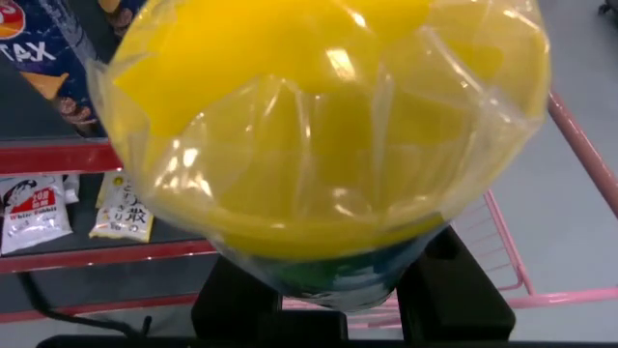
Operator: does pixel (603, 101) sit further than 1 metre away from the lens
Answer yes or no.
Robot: Yes.
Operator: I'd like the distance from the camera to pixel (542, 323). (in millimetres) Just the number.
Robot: 1259
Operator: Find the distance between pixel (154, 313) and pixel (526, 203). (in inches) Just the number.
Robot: 65.3
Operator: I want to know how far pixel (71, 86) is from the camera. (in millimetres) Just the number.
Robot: 295
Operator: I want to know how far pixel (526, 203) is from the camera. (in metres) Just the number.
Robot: 1.520
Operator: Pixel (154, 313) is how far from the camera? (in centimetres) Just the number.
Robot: 104.7
